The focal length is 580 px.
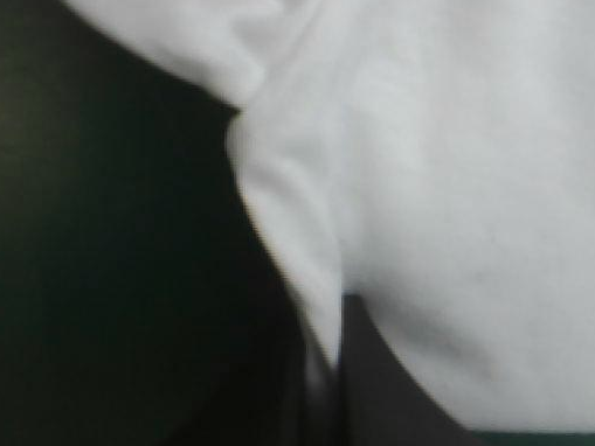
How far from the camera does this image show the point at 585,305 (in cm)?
12.2

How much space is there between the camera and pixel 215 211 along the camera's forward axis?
107 mm

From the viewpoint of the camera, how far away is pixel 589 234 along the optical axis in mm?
119

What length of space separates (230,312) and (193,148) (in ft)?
0.109

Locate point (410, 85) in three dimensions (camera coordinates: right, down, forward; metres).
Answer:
(0.022, -0.026, 0.108)

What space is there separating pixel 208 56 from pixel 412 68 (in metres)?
0.038

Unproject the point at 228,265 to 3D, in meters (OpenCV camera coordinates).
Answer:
(-0.013, 0.008, 0.111)

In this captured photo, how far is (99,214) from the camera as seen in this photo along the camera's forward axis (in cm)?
10.6

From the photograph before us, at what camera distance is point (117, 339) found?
11.5 cm

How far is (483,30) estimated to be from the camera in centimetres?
10.7

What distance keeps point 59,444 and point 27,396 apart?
0.012m

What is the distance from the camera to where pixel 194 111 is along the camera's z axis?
101 millimetres

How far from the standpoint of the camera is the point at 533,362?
124 mm

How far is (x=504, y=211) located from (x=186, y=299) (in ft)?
0.213

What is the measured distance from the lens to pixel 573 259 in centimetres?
12.0

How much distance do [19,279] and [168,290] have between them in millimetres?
26

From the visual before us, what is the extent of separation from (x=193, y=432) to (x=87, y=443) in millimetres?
61

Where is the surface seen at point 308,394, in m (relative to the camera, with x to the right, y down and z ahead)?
(0.002, 0.030, 0.103)
